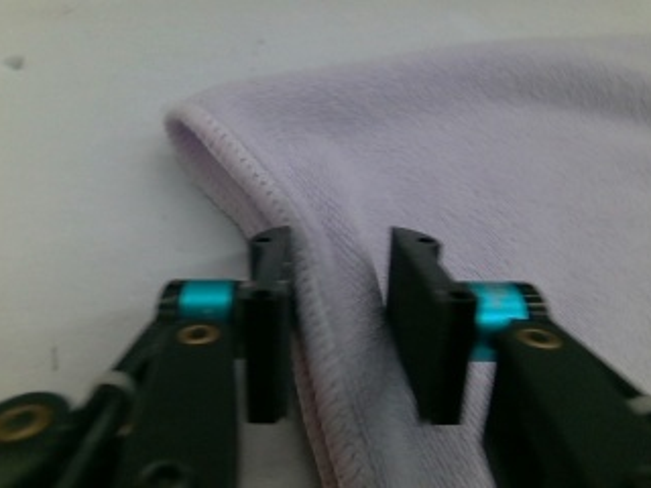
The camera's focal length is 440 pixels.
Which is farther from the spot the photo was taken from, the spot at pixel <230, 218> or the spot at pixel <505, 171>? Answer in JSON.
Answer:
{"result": "spot at pixel <505, 171>"}
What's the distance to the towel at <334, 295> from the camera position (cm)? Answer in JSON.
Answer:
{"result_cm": 9.3}
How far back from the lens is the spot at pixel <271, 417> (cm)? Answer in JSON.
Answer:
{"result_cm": 7.4}
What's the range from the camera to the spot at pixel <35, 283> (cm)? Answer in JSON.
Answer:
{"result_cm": 10.0}
